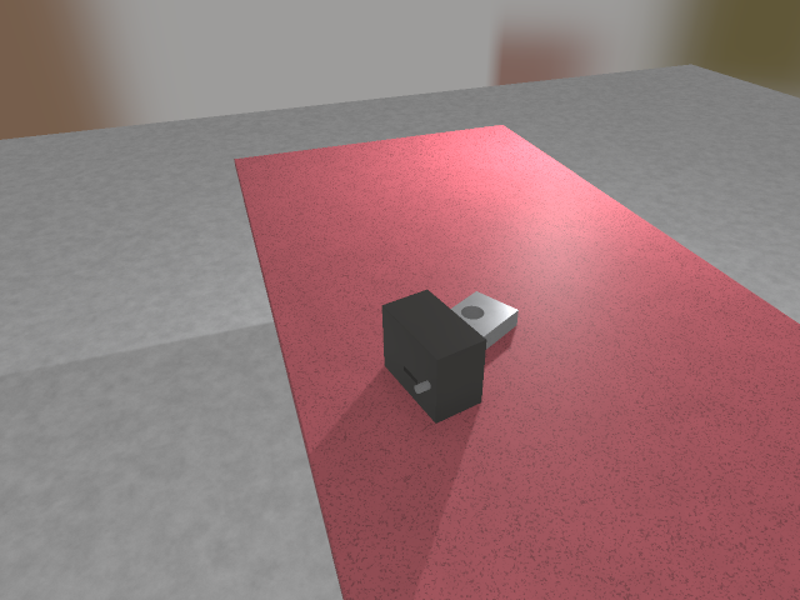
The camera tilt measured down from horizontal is 34°.
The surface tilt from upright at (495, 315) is 90°.
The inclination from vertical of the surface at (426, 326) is 90°.
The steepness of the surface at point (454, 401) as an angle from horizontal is 90°.
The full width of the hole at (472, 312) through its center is 4 centimeters.
